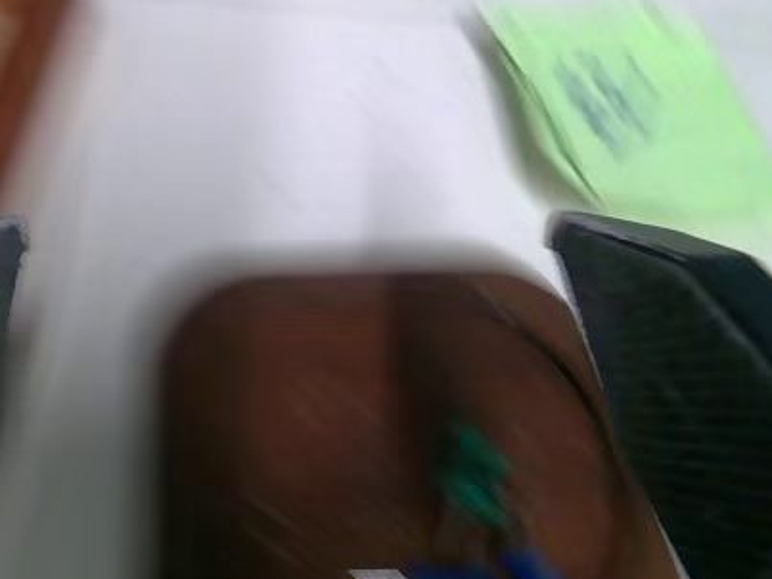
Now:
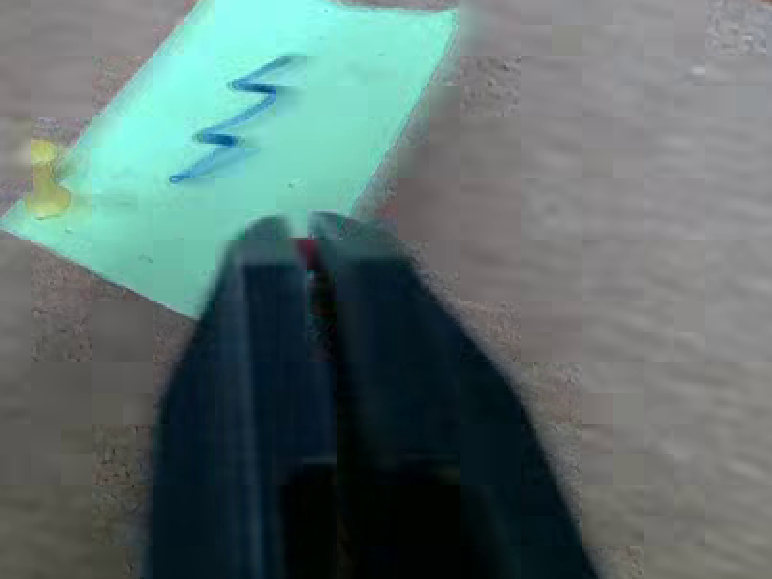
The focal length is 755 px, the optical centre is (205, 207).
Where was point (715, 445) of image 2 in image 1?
out of view
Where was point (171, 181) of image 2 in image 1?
out of view
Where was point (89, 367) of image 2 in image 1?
out of view
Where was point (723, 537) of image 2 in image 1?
out of view
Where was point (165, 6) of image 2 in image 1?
out of view
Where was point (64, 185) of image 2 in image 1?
out of view
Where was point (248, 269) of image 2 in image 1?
on the gripper
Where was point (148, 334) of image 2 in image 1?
out of view
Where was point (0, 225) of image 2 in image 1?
out of view
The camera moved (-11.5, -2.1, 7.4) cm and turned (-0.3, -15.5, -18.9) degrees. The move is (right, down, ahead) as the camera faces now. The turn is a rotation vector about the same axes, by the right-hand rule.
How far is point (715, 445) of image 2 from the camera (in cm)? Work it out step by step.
Same point in image 1: out of view, so can't triangulate
Depth by eye ≈ 10.7 cm
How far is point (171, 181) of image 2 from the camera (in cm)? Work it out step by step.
Same point in image 1: out of view, so can't triangulate
Depth by eye ≈ 13.8 cm
